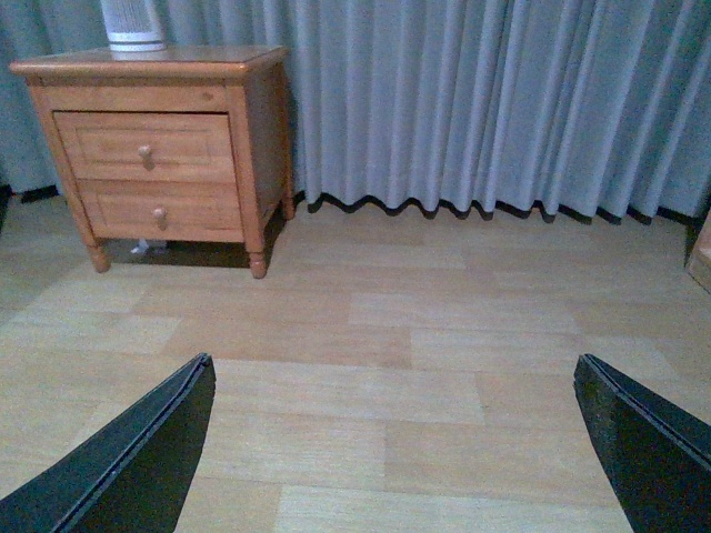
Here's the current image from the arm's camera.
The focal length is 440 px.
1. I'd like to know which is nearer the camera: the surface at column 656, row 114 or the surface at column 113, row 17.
The surface at column 113, row 17.
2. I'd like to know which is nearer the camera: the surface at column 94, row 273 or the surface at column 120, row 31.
The surface at column 120, row 31.
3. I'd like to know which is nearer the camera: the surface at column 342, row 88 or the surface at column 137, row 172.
The surface at column 137, row 172.
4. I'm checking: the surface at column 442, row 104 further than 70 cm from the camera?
Yes.
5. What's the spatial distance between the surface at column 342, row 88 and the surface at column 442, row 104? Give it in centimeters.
28.0 cm.
